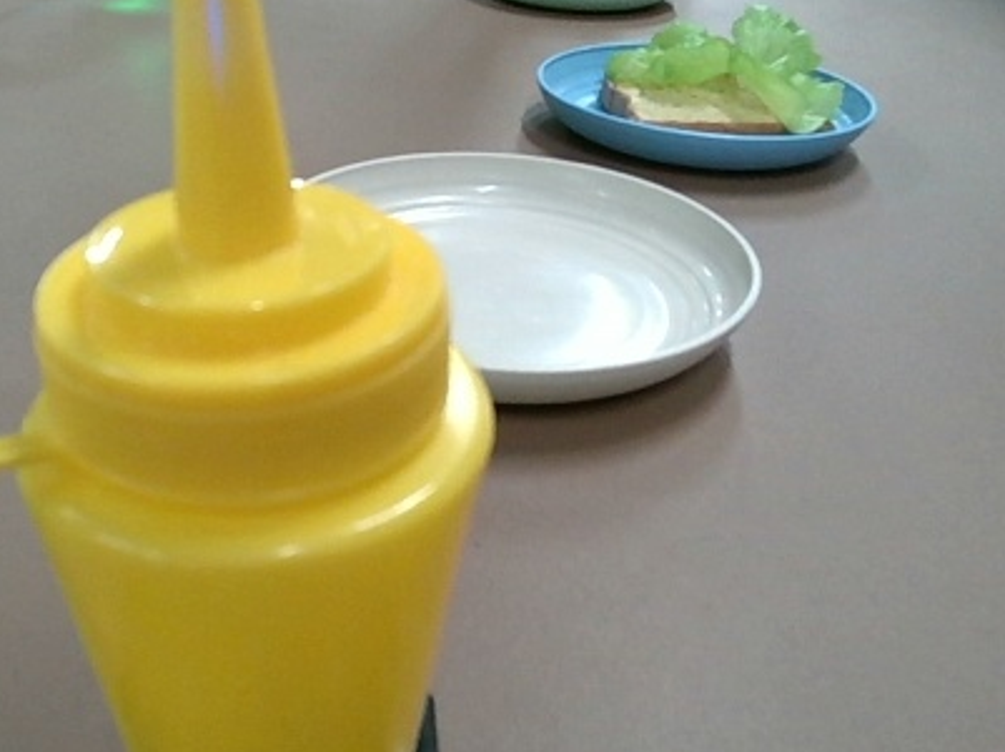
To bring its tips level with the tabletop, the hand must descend 0.046m.
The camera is 0.187m above the tabletop.
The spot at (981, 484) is 0.000m above the tabletop.
